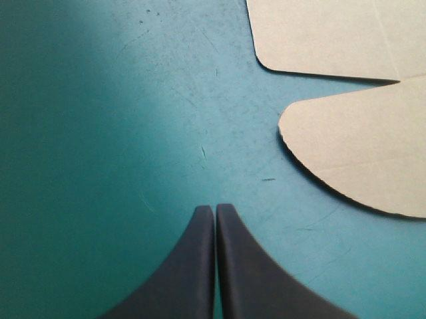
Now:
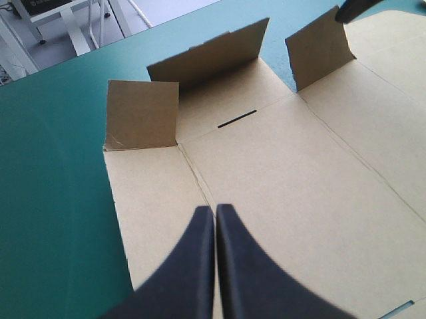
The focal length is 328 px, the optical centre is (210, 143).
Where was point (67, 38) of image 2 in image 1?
out of view
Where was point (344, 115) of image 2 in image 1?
out of view
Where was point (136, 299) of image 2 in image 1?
on the gripper
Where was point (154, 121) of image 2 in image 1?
out of view
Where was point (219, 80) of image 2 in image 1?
out of view
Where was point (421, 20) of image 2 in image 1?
out of view
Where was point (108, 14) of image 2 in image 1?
out of view
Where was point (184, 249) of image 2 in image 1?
on the gripper
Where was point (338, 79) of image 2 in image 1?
out of view
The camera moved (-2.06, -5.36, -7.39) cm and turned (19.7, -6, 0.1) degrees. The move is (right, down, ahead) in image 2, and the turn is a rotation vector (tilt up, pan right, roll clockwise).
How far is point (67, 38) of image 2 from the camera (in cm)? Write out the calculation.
Same point in image 1: out of view, so can't triangulate
Depth by eye ≈ 235.7 cm
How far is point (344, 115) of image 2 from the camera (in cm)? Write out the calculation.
Same point in image 1: out of view, so can't triangulate
Depth by eye ≈ 42.0 cm
